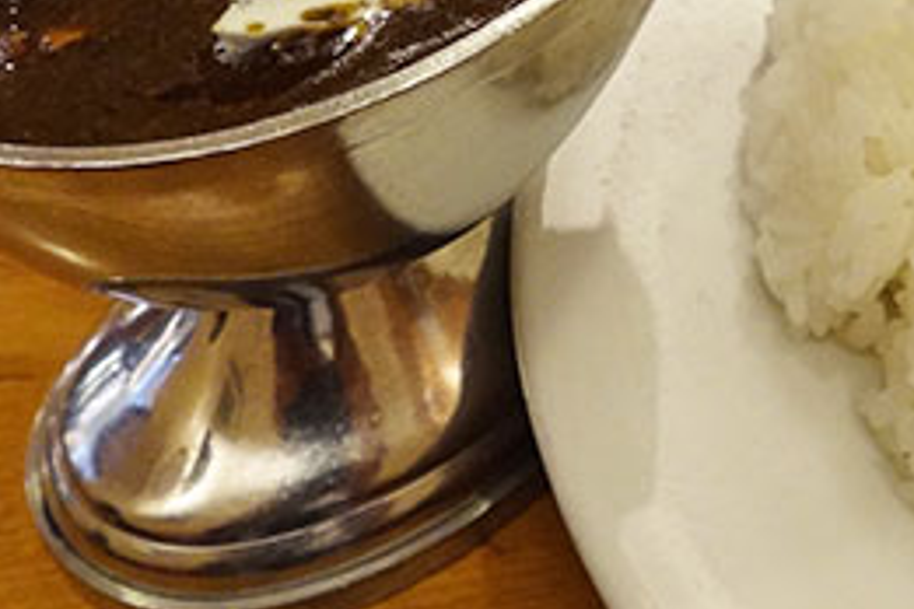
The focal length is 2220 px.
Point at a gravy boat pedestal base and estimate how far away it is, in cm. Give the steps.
Location: (288, 442)
Edges: (36, 523), (516, 369)
Size in the image = sqrt((516 - 36)^2 + (523 - 369)^2) = 504 px
Real size ≈ 7.5 cm
Depth = focal length * real size / size in the image = 2220 * 7.5 / 504 = 33.0 cm
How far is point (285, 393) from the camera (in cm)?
33.0
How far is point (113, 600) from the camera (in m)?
0.322
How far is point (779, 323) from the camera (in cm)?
33.5
